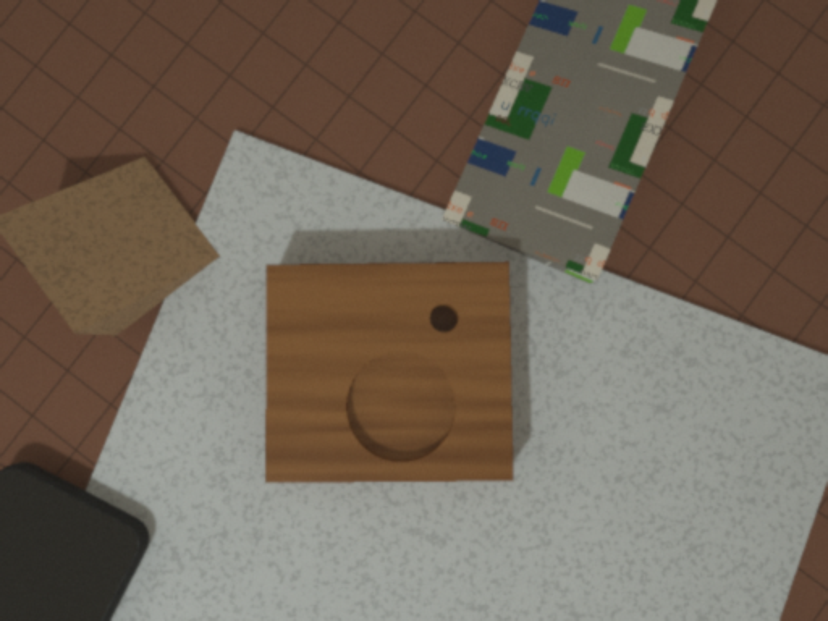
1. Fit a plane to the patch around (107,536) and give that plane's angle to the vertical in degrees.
90
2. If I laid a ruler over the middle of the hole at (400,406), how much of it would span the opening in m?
0.04
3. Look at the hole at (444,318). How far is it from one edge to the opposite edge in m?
0.01
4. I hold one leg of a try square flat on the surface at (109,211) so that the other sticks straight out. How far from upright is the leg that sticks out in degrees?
29
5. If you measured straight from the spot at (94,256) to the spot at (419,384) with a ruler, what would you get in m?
0.14
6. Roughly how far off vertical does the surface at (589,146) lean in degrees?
80
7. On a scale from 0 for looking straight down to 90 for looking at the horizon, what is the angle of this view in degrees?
4
